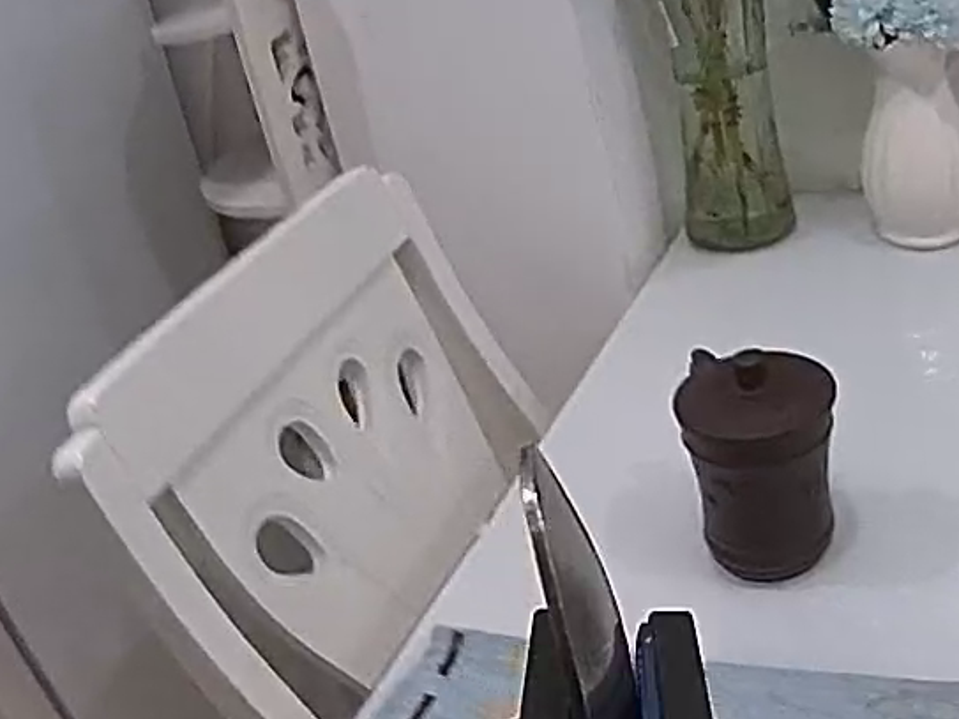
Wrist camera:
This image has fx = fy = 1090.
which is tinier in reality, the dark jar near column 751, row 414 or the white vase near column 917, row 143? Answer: the dark jar
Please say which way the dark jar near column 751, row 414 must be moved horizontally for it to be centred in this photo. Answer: left
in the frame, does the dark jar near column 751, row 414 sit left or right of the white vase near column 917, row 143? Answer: left
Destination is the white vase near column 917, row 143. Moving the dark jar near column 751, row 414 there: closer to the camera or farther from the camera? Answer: farther
